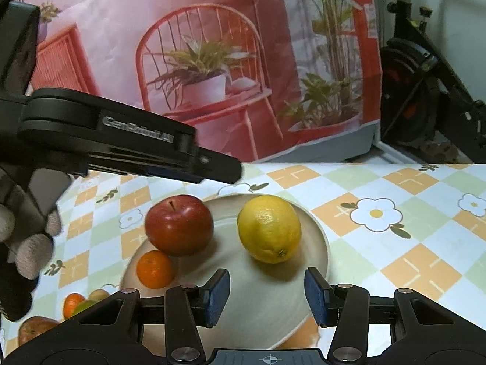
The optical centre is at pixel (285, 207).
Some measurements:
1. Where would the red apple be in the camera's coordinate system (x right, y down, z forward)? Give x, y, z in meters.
(-0.083, 0.014, 0.243)
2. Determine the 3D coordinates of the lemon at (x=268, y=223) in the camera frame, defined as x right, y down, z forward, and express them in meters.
(0.000, 0.011, 0.220)
